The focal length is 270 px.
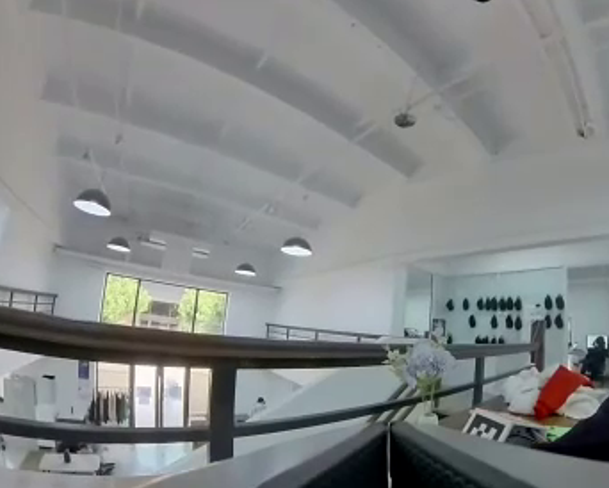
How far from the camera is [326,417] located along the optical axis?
28.37 inches

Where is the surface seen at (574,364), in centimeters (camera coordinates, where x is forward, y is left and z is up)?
(338.3, -546.9, -235.5)

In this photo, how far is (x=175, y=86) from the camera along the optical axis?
136.23 inches

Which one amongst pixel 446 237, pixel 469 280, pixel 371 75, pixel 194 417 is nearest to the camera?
pixel 371 75

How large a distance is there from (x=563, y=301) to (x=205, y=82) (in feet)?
20.323

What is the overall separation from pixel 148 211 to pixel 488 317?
25.017ft

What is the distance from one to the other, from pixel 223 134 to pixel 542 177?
14.701 ft

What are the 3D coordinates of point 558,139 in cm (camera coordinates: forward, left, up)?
(230.9, -289.3, 145.1)

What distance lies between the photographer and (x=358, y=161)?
433.5 centimetres

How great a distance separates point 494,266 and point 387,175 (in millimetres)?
2558

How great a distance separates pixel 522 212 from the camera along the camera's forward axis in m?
2.530

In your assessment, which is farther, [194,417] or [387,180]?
[194,417]

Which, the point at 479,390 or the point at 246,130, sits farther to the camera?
the point at 246,130

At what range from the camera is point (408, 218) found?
4.120 m

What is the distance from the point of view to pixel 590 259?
274.9cm

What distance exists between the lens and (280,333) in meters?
6.438

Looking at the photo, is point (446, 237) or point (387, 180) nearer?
point (446, 237)

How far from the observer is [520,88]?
2.135 m

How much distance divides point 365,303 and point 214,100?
3.942 m

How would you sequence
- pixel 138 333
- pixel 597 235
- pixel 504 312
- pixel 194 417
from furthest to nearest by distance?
1. pixel 194 417
2. pixel 504 312
3. pixel 597 235
4. pixel 138 333

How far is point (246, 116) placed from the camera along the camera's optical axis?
152.86 inches

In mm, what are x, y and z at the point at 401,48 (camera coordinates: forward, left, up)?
(2224, -772, 1867)

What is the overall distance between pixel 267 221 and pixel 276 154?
1913 millimetres
